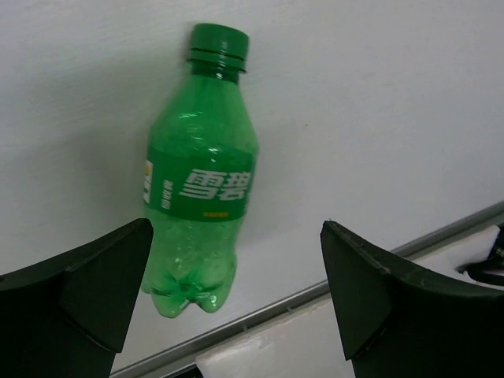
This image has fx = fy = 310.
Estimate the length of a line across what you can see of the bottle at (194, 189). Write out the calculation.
Real size ≈ 15.5 cm
Opposite edges: (170, 317), (225, 26)
Size in the image = √((225 - 170)² + (317 - 26)²) = 296 px
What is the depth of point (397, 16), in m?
0.20
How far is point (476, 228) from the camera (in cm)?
39.0
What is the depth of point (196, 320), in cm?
29.3
